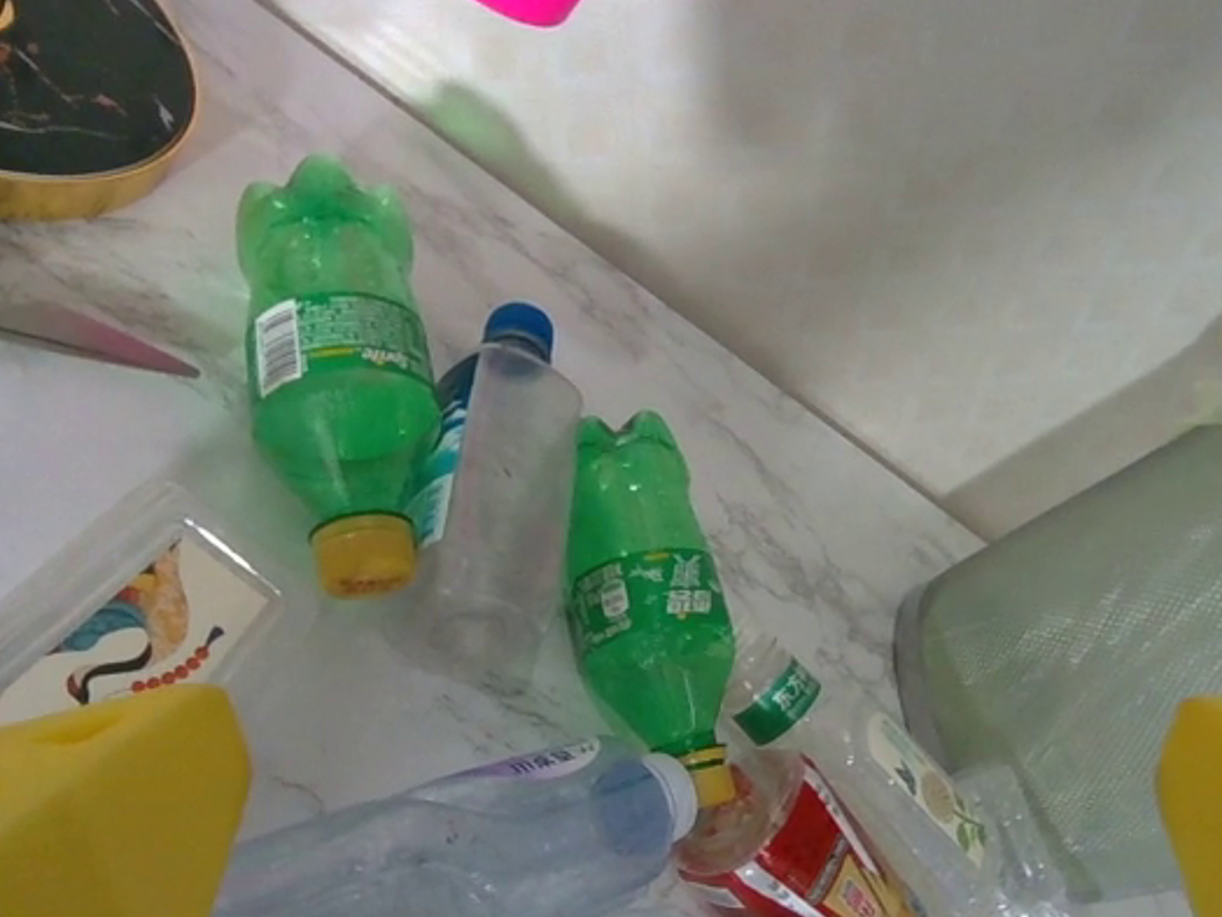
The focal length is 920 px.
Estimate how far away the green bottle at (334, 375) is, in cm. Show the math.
True size: about 5.6 cm
Opposite edges: (251, 383), (430, 368)
Apparent size = sqrt((430 - 251)^2 + (383 - 368)^2) = 180 px
Distance = focal length * true size / apparent size = 920 * 5.6 / 180 = 28.6 cm
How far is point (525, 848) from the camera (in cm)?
25.8
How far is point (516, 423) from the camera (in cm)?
33.9
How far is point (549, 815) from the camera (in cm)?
26.9
